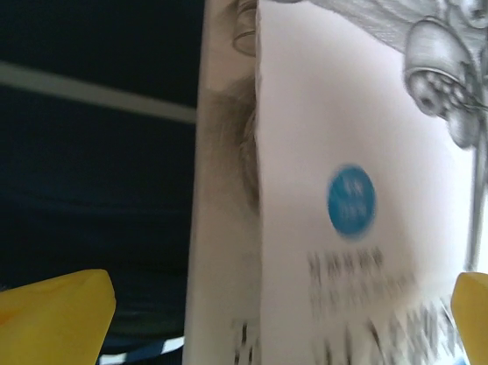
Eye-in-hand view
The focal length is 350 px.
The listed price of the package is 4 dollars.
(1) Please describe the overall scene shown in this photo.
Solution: A pale box or packet with grey illustrations, a blue oval and blurred lettering is seen at close range. Yellow gripper fingertips are visible at the lower left and lower right edges. The area on the left is very dark and is crossed by a lighter stripe.
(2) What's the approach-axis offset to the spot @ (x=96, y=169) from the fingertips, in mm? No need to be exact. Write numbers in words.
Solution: eighty-three millimetres
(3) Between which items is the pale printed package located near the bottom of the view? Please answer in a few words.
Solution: Between the two yellow fingertips
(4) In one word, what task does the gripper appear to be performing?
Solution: Grasping
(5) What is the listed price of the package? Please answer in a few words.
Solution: 4 dollars
